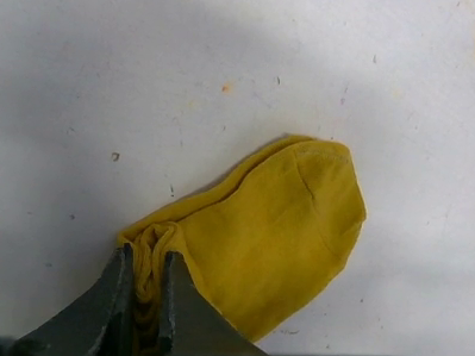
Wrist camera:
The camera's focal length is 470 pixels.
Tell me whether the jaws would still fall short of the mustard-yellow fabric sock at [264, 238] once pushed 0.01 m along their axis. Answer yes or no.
Yes.
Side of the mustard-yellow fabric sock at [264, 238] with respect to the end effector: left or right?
Right.
